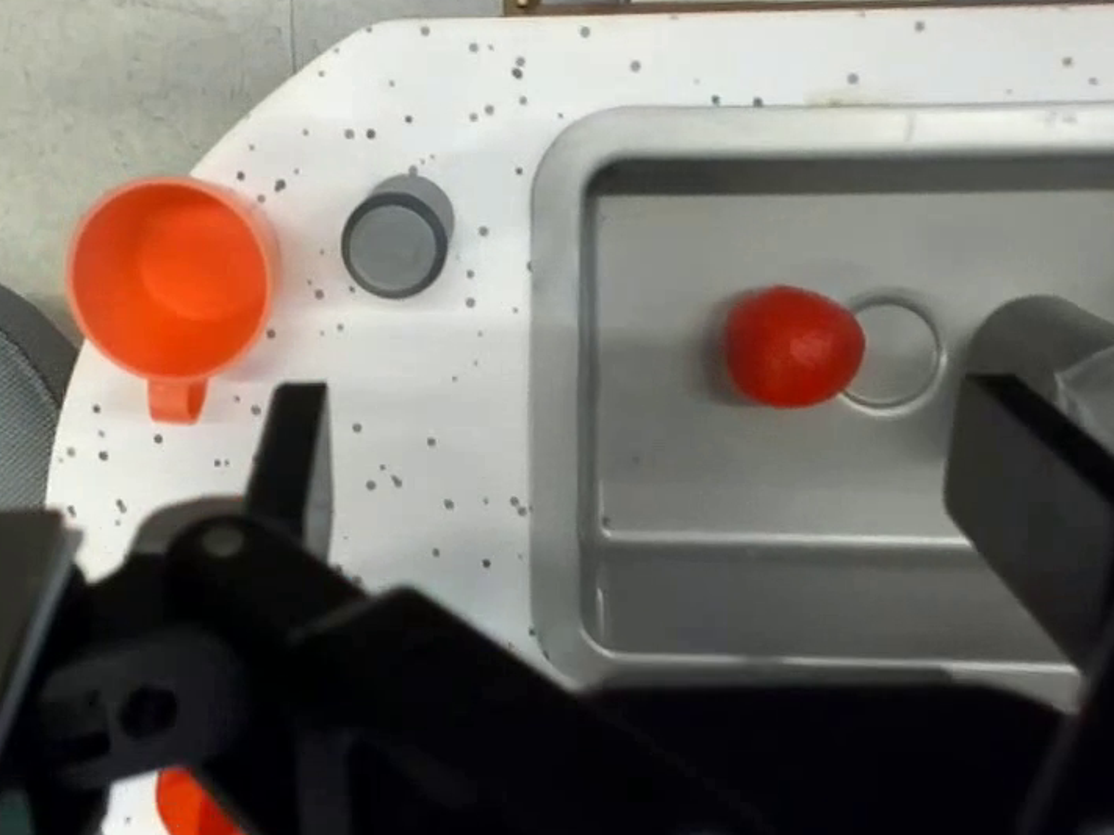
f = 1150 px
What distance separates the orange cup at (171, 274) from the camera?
348 mm.
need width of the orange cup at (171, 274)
59 mm.
